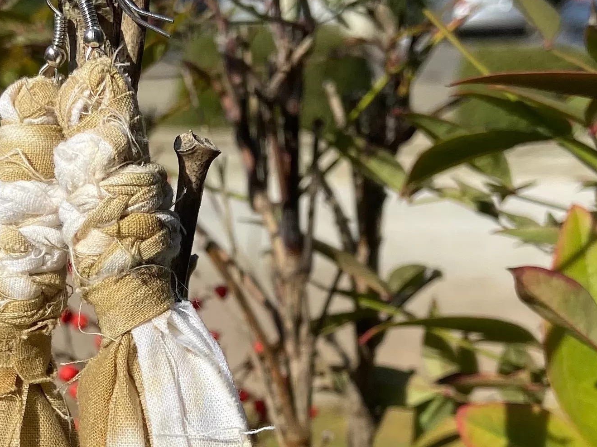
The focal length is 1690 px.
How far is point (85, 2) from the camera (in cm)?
26.2
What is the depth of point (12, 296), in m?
0.264
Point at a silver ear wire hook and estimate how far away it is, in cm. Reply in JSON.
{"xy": [89, 6], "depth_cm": 26.2}
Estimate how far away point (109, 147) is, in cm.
25.3
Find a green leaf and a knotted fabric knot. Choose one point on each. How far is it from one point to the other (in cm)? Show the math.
Green leaf: pixel (587, 85), depth ≈ 28.6 cm
Knotted fabric knot: pixel (113, 202), depth ≈ 25.3 cm
Gap across the image ≈ 8.3 cm
Depth gap = 28.6 − 25.3 = 3.3 cm
Total distance = √(gap across the image² + depth gap²) = √(8.3² + 3.3²) = 8.9 cm
